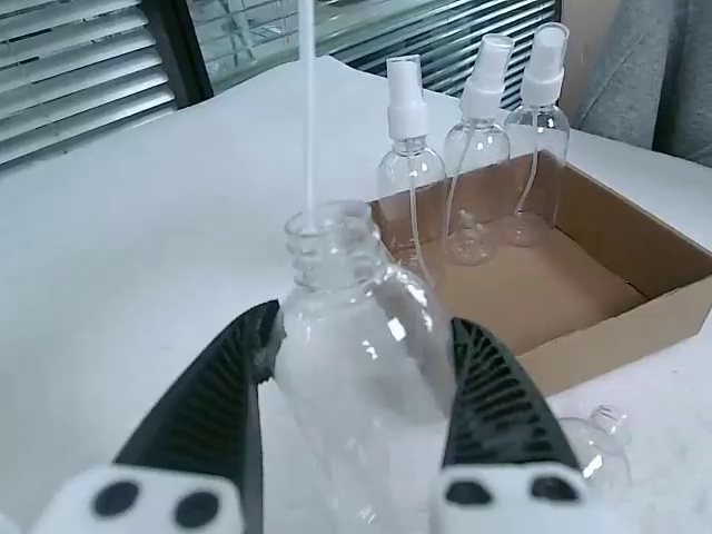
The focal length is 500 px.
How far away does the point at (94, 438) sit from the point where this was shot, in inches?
Approx. 11.1 in.
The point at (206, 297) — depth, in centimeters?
Approx. 36.8 cm.
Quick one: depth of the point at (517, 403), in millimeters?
Approx. 96 mm.
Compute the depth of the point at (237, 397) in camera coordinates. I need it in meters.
Approx. 0.101 m.
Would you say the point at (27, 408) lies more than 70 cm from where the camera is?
No.
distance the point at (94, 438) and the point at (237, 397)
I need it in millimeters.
Approx. 231 mm.
